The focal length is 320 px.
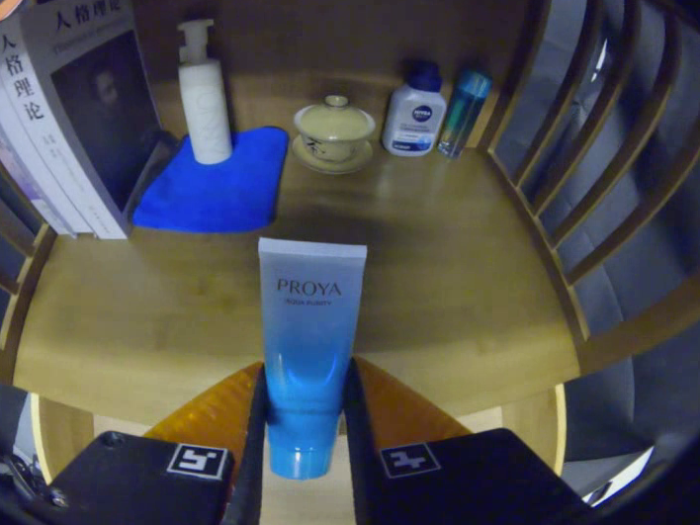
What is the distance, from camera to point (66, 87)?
0.375 feet

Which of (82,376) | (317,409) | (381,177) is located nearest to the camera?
(317,409)

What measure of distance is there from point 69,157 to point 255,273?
185 mm

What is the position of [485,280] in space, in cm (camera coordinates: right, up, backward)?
(12.3, -2.0, -26.8)

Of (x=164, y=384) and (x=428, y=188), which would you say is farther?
(x=428, y=188)

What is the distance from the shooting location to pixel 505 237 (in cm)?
30.1

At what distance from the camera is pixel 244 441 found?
75mm

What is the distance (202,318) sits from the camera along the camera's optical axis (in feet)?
0.71

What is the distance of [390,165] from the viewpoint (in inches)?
13.56

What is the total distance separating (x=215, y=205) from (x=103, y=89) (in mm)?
164

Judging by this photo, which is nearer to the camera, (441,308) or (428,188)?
(441,308)

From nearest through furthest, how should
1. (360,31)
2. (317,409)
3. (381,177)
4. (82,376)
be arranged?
(317,409), (82,376), (360,31), (381,177)

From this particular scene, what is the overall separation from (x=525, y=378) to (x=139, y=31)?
50.8cm

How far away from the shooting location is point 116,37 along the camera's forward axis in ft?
0.47

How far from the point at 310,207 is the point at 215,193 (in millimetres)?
91

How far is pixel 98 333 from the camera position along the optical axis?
0.19 metres

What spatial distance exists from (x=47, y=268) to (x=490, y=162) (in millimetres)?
531

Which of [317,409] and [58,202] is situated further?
[58,202]

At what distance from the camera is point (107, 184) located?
20.5 cm

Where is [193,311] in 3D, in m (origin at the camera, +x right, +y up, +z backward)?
(-0.117, -0.045, -0.218)

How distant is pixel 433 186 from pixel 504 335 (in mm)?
194

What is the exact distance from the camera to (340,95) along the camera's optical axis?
0.30 metres

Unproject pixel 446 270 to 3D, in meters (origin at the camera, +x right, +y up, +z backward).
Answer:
(0.084, -0.009, -0.270)
